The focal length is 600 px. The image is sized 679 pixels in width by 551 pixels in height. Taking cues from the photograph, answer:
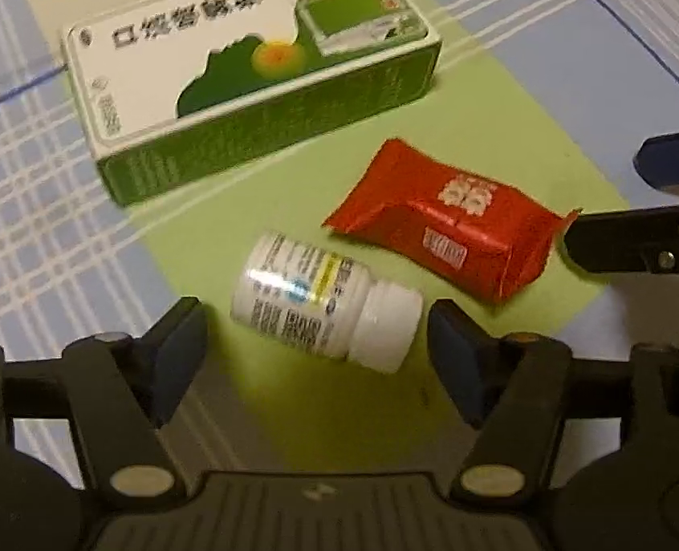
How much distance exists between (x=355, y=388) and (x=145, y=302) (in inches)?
2.48

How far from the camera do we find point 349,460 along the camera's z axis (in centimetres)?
15.6

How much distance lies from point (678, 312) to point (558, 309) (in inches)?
1.89

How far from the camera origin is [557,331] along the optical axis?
0.569 ft

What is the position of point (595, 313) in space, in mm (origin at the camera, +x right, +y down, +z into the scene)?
(80, 15, 177)

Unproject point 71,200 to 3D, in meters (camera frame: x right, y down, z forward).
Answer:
(-0.083, -0.021, 0.170)

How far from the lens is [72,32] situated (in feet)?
0.52

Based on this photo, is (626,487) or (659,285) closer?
(626,487)

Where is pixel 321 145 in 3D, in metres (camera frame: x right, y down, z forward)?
(-0.006, -0.041, 0.186)

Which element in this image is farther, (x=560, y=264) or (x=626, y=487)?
(x=560, y=264)

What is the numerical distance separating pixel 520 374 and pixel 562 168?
126 mm

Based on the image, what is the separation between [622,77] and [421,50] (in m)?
0.10

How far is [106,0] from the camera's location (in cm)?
19.6

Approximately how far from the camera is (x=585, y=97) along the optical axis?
20.6cm

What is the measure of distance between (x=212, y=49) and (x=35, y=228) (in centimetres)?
7.7

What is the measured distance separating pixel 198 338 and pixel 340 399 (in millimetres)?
44

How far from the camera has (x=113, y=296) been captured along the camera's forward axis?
6.40 inches

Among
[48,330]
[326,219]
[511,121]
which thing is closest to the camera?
[48,330]

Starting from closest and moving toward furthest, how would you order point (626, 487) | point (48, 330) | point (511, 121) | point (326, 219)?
point (626, 487), point (48, 330), point (326, 219), point (511, 121)

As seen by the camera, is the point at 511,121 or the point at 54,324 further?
the point at 511,121

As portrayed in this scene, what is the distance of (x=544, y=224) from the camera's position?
160mm

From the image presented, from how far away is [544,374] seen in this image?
0.295 feet

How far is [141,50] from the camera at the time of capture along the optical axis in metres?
0.16
